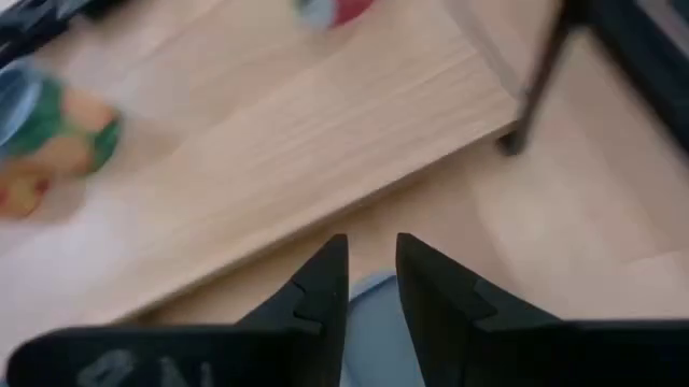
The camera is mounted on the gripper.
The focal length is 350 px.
Query: please estimate depth for the spot at pixel (518, 270)
Result: About 18.8 centimeters.
Query: Is it more than 20 centimeters from the camera to the spot at pixel (494, 124)?
Result: No.
Query: distance camera the spot at pixel (462, 234)
Result: About 20.3 centimeters.
Query: Compute the depth of the spot at pixel (509, 178) in camera coordinates.
Result: About 20.2 centimeters.
Query: What's the distance from my viewpoint to the spot at pixel (635, 72)?
Result: About 18.9 centimeters.
Query: Give me the range from the camera to the spot at pixel (371, 32).
Result: About 21.1 centimeters.
Query: Does the spot at pixel (360, 37) fall at a range of less than 10 centimeters from the camera?
Result: No.
Query: how far apart the spot at pixel (635, 72) and the spot at pixel (509, 178)
Result: About 8.6 centimeters.
